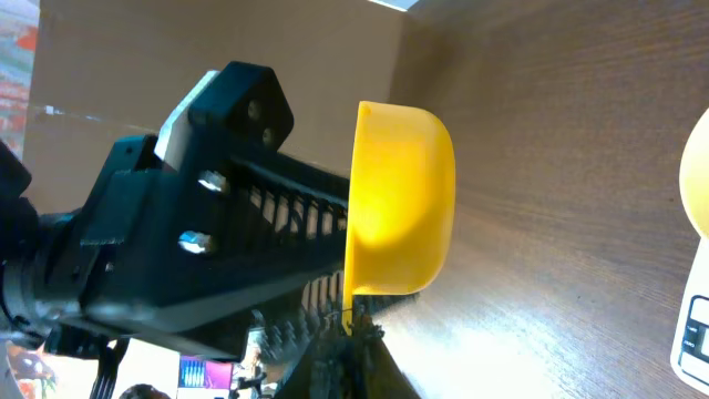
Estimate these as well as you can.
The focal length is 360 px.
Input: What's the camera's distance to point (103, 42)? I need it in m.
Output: 0.750 meters
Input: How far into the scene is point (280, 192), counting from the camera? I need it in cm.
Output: 13.1 centimeters
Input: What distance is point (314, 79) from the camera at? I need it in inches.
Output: 34.2 inches
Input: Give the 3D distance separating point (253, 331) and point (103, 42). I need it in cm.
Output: 85.7 centimeters
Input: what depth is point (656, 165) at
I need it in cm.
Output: 29.6 centimeters
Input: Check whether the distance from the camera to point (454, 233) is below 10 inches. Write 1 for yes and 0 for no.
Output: 0
